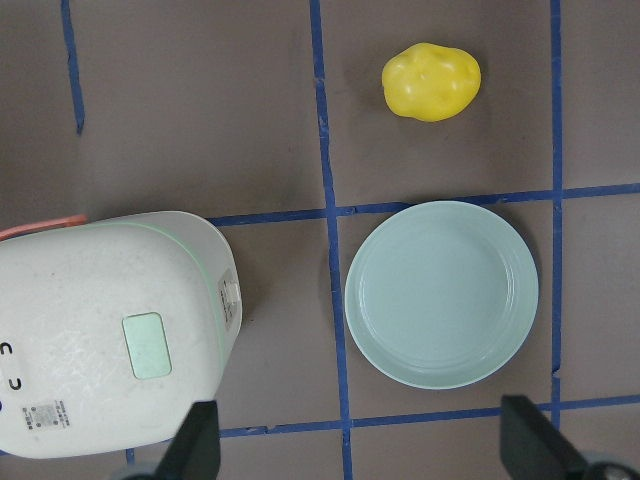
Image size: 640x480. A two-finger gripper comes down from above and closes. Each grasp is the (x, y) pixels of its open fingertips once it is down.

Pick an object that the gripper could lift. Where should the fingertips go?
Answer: [[420, 132], [434, 38]]

